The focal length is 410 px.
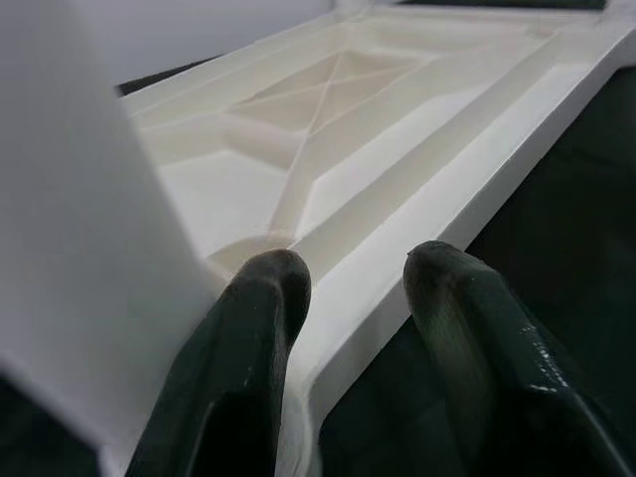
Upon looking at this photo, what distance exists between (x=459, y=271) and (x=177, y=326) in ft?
0.17

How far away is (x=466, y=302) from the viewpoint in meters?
0.07

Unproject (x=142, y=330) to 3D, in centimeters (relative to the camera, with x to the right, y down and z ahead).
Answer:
(-3.0, 1.6, 6.9)

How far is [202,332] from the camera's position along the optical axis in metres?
0.06

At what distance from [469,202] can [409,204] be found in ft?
0.09

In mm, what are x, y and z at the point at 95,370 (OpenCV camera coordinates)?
(-37, 23, 68)

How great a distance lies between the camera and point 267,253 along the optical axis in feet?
0.30

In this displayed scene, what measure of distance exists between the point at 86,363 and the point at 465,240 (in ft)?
0.51

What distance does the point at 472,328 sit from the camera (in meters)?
0.06

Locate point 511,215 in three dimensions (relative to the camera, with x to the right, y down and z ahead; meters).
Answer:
(0.096, -0.010, 0.200)

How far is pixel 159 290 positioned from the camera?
71 mm

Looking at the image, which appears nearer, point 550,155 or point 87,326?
point 87,326

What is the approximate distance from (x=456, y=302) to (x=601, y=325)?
0.13 m

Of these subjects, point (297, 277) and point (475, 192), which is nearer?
point (297, 277)

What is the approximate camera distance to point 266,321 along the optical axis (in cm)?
6.4

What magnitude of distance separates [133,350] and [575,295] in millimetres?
175

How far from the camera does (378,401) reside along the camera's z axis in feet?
0.42

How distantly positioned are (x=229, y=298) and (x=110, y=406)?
3.0 centimetres

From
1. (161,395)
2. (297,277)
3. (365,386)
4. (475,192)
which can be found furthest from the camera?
(475,192)

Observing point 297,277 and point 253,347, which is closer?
point 253,347

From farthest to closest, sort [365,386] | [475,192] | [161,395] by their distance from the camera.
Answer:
[475,192] → [365,386] → [161,395]

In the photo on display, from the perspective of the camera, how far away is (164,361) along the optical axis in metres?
0.07

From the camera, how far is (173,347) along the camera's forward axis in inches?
2.79
